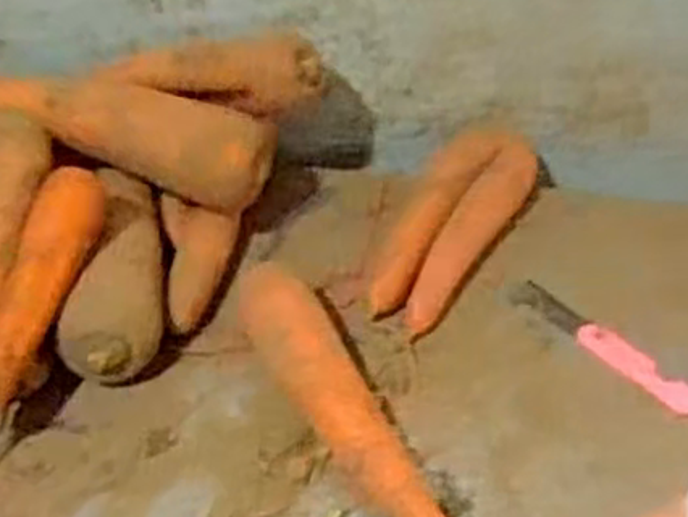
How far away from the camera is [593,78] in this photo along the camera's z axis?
0.797m

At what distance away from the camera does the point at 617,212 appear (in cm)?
80.2

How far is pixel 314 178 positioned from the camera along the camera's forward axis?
86.5 centimetres

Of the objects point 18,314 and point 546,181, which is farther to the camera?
point 546,181

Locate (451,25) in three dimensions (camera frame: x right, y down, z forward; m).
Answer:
(0.075, -0.164, 0.790)

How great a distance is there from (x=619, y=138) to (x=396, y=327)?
0.232m

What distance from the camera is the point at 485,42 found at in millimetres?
794

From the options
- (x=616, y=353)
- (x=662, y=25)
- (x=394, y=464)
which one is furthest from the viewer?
(x=662, y=25)

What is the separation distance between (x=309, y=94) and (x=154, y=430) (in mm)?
248

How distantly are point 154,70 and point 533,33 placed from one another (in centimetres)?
26.4

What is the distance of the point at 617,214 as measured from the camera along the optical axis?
79.8 centimetres

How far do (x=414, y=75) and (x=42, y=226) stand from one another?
0.292 meters

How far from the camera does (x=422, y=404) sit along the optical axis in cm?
68.6

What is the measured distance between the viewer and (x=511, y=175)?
2.641ft

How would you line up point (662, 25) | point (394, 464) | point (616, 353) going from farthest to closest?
1. point (662, 25)
2. point (616, 353)
3. point (394, 464)

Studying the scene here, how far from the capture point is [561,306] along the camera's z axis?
73.7 cm

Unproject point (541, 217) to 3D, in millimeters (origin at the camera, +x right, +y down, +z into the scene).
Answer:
(140, -29, 797)

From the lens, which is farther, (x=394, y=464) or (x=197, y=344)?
(x=197, y=344)

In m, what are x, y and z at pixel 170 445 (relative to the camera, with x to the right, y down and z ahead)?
(-0.105, 0.113, 0.684)

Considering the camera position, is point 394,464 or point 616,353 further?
point 616,353

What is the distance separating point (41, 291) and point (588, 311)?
0.345 metres

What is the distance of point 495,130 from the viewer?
2.746 feet

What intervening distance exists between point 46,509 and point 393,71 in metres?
0.386
